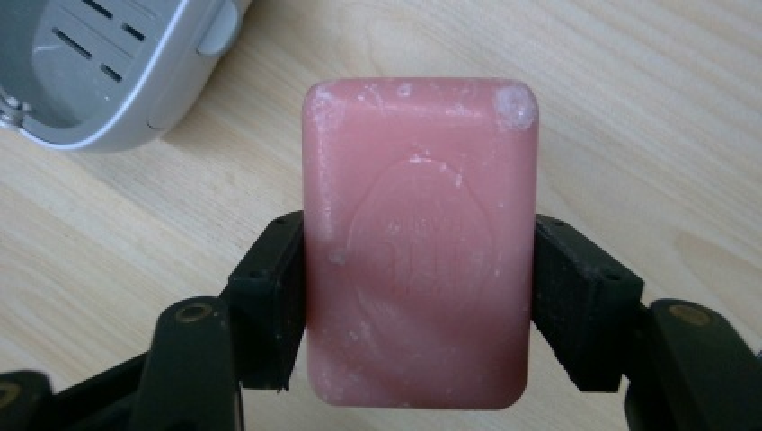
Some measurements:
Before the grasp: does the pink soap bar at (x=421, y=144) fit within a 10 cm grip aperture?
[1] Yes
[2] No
1
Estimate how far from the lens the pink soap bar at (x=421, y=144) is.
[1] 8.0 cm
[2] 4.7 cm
1
